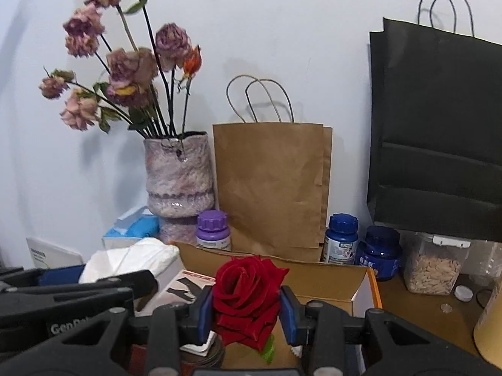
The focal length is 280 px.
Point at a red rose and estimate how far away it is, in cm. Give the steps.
Position in the image: (247, 283)
Edges: (235, 341), (255, 256)
Apparent size = sqrt((255 - 235)^2 + (341 - 256)^2) = 87 px
Actual size ≈ 4.3 cm
Distance = focal length * actual size / apparent size = 280 * 4.3 / 87 = 13.8 cm
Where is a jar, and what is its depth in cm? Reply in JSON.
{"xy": [379, 252], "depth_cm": 46.4}
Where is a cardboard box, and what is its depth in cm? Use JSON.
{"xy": [347, 286], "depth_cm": 41.2}
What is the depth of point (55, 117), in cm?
67.0
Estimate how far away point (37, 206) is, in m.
0.85
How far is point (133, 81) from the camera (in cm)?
34.6
